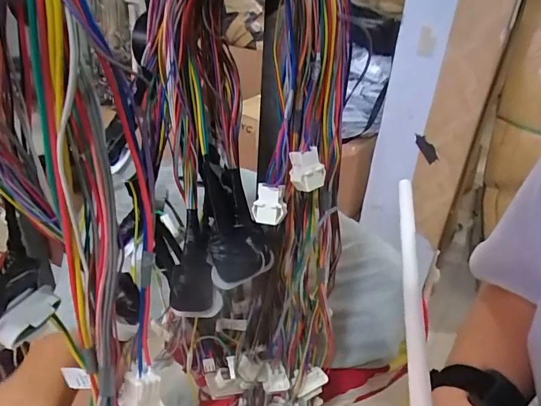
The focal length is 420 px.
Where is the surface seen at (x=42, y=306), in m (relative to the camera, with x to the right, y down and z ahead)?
(-0.139, 0.063, 0.259)

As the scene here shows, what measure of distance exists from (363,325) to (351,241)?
0.132 metres

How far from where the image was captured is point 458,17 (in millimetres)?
1090

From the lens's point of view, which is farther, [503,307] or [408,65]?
[408,65]

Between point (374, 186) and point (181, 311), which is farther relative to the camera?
point (374, 186)

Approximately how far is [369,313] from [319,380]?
199mm

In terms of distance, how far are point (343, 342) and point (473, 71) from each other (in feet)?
2.919

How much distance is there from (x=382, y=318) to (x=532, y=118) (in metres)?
1.010

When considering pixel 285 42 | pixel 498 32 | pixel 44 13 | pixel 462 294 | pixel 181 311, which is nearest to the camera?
pixel 44 13

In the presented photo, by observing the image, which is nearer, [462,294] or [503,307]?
[503,307]

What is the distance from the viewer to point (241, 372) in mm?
456

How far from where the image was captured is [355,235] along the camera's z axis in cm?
70.2

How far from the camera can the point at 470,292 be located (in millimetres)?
1835

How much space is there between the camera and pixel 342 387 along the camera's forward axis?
2.288ft

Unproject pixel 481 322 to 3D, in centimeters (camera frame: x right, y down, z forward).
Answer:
(17.5, 9.9, 35.2)

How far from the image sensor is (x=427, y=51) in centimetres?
126.4

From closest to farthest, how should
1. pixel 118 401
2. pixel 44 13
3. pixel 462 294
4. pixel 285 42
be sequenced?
pixel 44 13
pixel 118 401
pixel 285 42
pixel 462 294

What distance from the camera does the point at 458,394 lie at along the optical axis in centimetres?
30.4

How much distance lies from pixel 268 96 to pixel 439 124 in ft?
3.238

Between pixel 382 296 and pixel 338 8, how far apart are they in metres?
0.482

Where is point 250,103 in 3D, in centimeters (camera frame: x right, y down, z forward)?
(-6.8, -34.7, 147.3)

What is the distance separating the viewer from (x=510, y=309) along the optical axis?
0.349 meters

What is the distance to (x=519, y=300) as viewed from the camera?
1.144 ft
